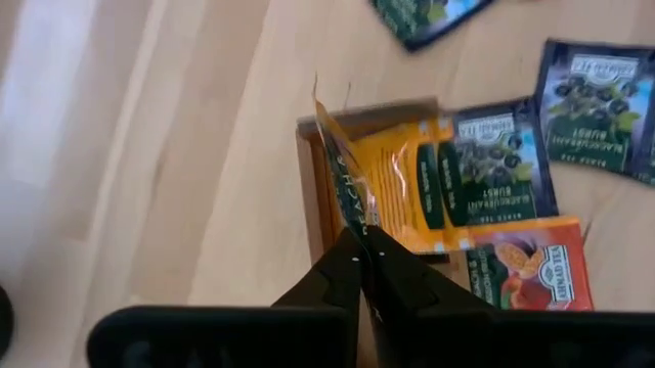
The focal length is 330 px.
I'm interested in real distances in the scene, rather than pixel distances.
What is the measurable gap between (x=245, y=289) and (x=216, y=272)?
2.4 cm

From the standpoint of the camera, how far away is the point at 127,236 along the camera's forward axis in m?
0.247

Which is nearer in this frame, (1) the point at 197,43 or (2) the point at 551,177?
(2) the point at 551,177

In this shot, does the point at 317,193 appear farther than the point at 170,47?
No

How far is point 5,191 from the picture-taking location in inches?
10.47

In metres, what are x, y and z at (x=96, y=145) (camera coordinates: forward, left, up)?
(0.255, 0.181, 0.033)

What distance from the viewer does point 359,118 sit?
0.543 feet

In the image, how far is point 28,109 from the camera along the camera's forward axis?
0.874 ft

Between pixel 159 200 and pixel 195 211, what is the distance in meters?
0.031

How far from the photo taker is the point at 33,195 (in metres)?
0.262

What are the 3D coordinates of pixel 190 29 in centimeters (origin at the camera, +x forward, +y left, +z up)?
(24.7, 10.5, 12.0)

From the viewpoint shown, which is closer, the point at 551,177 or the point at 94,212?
the point at 551,177

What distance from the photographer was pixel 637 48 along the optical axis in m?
0.195

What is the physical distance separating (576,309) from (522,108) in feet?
0.419

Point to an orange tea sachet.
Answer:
(352, 194)

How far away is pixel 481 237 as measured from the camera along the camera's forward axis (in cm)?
20.4

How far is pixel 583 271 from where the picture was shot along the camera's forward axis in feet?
0.639

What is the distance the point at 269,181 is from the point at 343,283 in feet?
0.560
